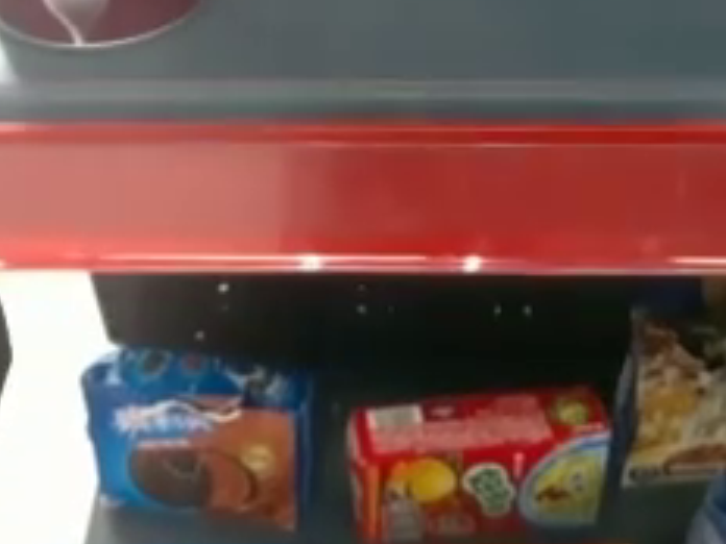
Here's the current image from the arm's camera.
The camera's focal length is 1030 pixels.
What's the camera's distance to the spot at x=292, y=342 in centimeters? 69.1
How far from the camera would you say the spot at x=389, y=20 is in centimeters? 31.9
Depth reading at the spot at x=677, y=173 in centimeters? 28.7
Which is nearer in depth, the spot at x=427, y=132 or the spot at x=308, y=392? spot at x=427, y=132
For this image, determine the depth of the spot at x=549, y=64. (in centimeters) 29.9
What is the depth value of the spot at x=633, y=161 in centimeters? 28.7
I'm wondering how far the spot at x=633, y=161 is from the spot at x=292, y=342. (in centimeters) 42.9
